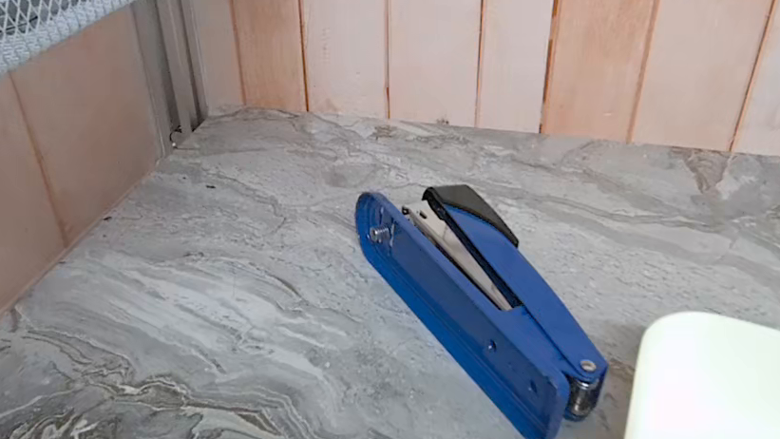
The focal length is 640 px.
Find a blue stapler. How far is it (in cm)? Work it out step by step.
Location: (443, 250)
Endpoints: (436, 337), (525, 260)
Apparent span = sqrt((525 - 436)^2 + (337 - 260)^2) = 118 px
Actual span ≈ 5.2 cm
Depth = focal length * actual span / apparent span = 640 * 5.2 / 118 = 28.2 cm
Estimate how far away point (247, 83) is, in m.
0.52
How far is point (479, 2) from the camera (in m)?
0.45
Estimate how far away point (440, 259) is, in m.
0.28
